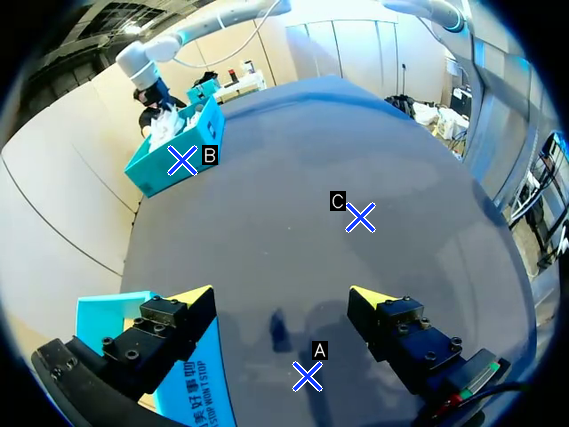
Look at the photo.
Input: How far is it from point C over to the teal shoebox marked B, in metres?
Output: 0.481
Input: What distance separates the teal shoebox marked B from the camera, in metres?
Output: 0.468
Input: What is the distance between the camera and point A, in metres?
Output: 0.187
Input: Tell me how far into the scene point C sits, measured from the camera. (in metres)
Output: 0.307
